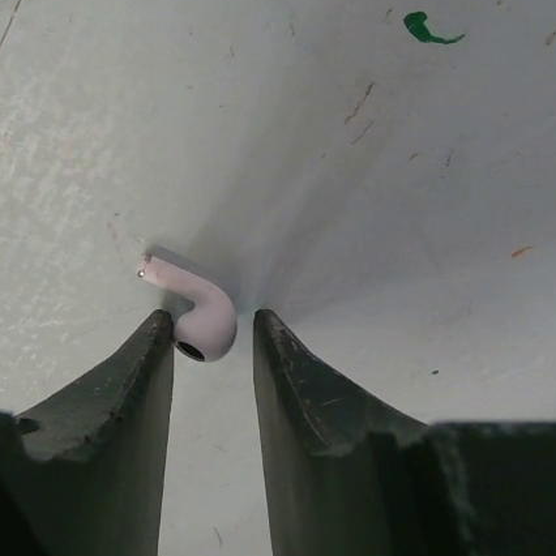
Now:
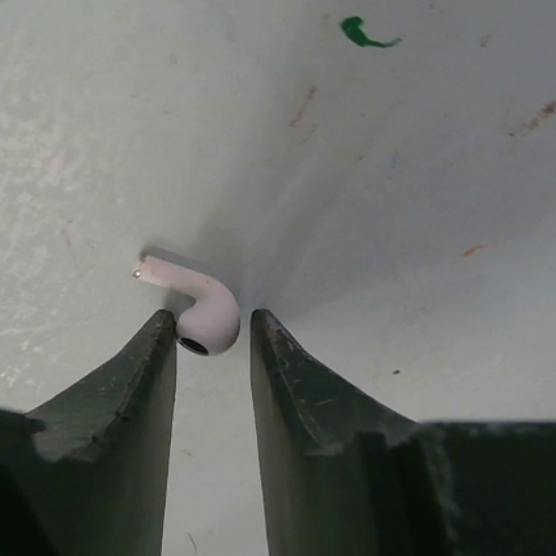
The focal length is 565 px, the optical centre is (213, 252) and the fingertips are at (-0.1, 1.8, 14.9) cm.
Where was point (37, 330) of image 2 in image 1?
[77, 323]
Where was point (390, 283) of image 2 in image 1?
[436, 282]
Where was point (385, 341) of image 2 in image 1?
[426, 340]
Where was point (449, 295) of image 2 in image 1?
[494, 296]
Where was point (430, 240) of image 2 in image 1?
[478, 240]
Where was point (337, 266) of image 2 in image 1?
[383, 265]
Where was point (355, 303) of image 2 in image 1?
[399, 302]
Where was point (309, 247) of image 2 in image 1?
[357, 244]
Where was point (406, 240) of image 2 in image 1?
[455, 240]
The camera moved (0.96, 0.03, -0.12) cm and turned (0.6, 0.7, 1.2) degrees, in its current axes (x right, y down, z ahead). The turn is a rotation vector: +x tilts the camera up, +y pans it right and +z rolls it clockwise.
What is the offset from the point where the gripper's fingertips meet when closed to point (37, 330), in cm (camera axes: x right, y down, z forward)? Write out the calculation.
Same point in image 1: (77, 323)
Lens distortion: small
With the camera's turn undone = (77, 323) rotated by (-0.6, -0.7, -1.2) degrees = (71, 332)
Shift in x = 71 - 37 = 34 px
Pixels from centre = 71 - 213 = -142 px
Depth = (focal length * move right - pixels from centre * move ahead) / shift = (565 * 0.96 - (-142) * (-0.12)) / 34 = (542.4 - 17.04) / 34 = 525.36 / 34 = 15.5 cm
Right of the camera = (x - centre x) * depth / focal length = (37 - 213) * 15.5 / 565 = -4.8 cm
Down from the camera = (y - centre y) * depth / focal length = (330 - 252) * 15.5 / 565 = 2.1 cm
From the fingertips = (right, down, depth) - fingertips = (-4.8, 2.1, 15.5) - (-0.1, 1.8, 14.9) = (-4.7, 0.3, 0.6) cm
Would closing now pinch that exact spot? maybe
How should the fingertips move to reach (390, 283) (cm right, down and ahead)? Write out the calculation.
Same point in image 1: (436, 282)
Lens distortion: small
With the camera's turn undone = (436, 282) rotated by (-0.6, -0.7, -1.2) degrees = (429, 283)
Shift in x = 429 - 390 = 39 px
Pixels from centre = 429 - 213 = 216 px
Depth = (focal length * move right - pixels from centre * move ahead) / shift = (565 * 0.96 - 216 * (-0.12)) / 39 = (542.4 - (-25.92)) / 39 = 568.32 / 39 = 14.6 cm
Right of the camera = (x - centre x) * depth / focal length = (390 - 213) * 14.6 / 565 = 4.6 cm
Down from the camera = (y - centre y) * depth / focal length = (283 - 252) * 14.6 / 565 = 0.8 cm
From the fingertips = (right, down, depth) - fingertips = (4.6, 0.8, 14.6) - (-0.1, 1.8, 14.9) = (4.7, -1.0, -0.3) cm
Would closing now pinch that exact spot? maybe
